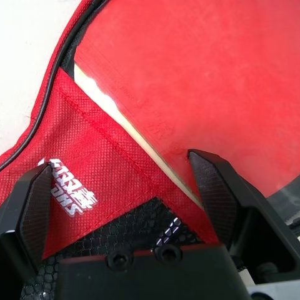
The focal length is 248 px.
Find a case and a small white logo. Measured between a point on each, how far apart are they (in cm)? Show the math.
Case: pixel (88, 162), depth ≈ 14.5 cm
Small white logo: pixel (69, 186), depth ≈ 14.4 cm
Difference in the image plane ≈ 1.8 cm
Depth difference = 14.5 − 14.4 = 0.1 cm
Total distance = √(difference in the image plane² + depth difference²) = √(1.8² + 0.1²) = 1.8 cm
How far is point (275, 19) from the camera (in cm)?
14.7
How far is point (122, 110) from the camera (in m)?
0.151
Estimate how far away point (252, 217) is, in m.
0.084
